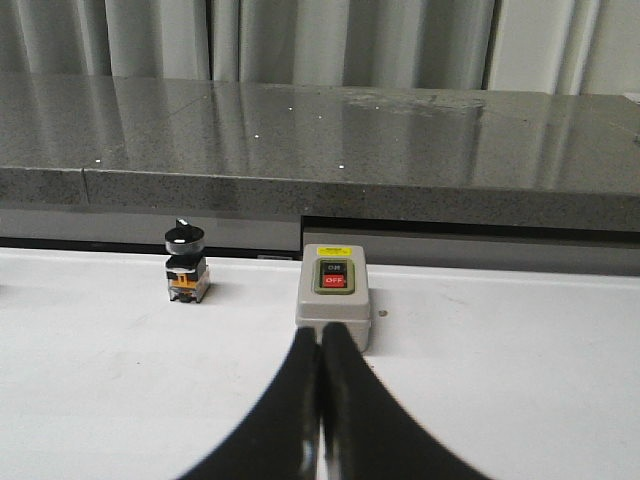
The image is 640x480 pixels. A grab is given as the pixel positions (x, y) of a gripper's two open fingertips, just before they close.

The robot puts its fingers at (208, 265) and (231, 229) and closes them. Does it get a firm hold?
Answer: No

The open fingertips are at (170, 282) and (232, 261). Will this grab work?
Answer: No

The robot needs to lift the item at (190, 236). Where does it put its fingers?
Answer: [[154, 255], [213, 260]]

